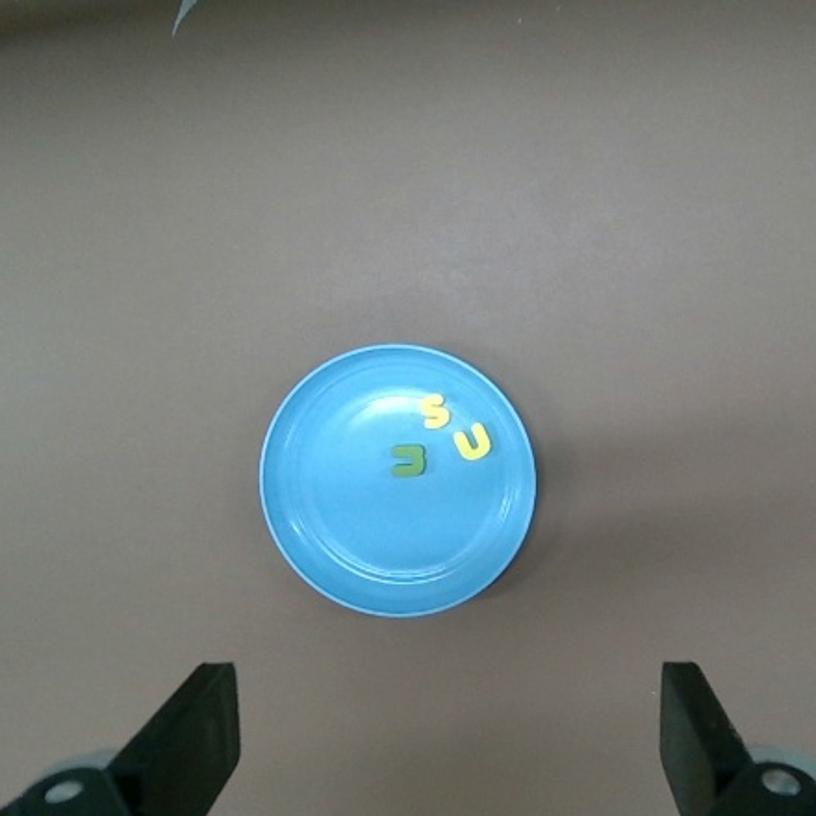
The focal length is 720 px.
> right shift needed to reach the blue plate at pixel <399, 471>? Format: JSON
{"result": false}
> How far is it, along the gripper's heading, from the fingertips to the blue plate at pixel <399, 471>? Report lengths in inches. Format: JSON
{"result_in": 14.3}
